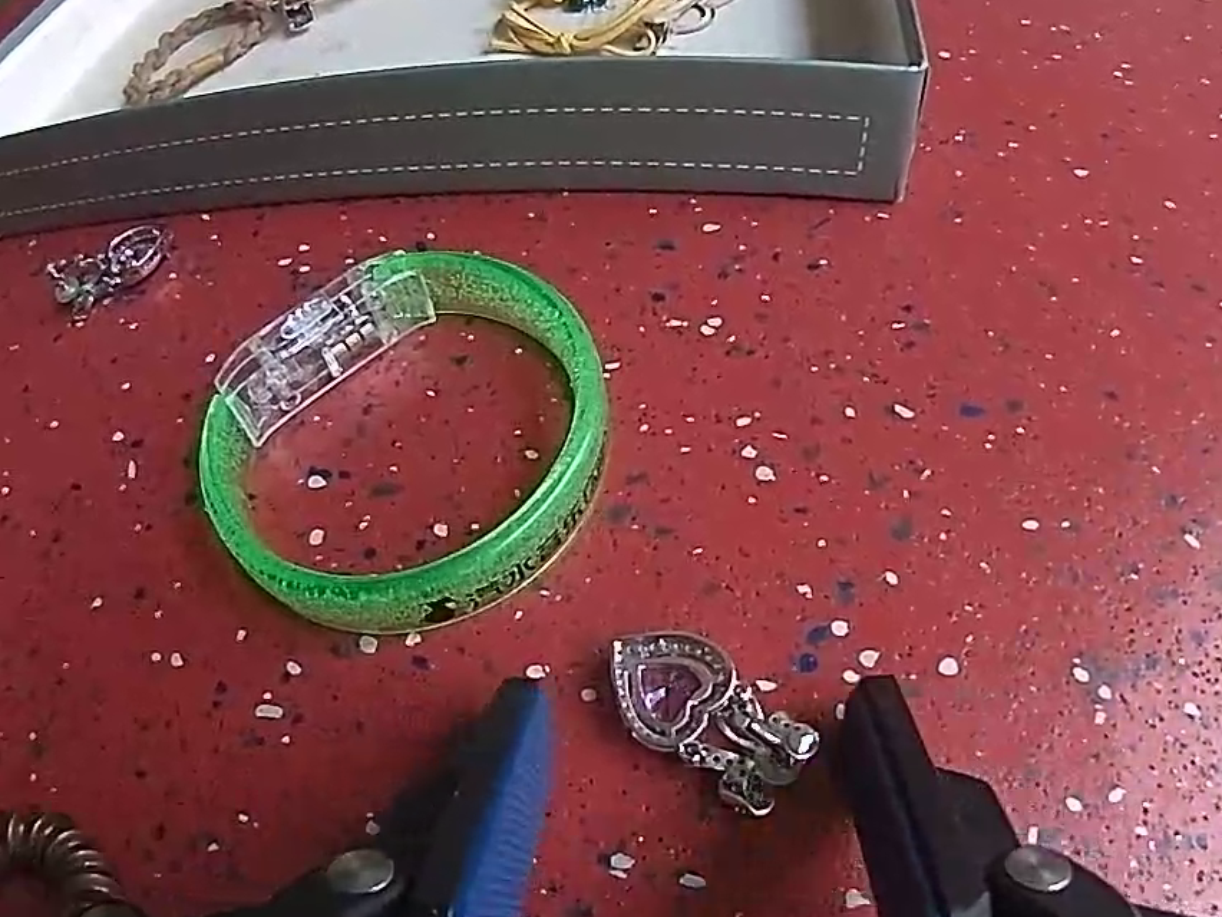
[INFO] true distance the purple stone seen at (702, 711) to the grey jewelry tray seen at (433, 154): 5.4 inches
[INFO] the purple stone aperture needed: 0.6 inches
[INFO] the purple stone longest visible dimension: 1.3 inches
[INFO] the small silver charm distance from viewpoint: 7.1 inches
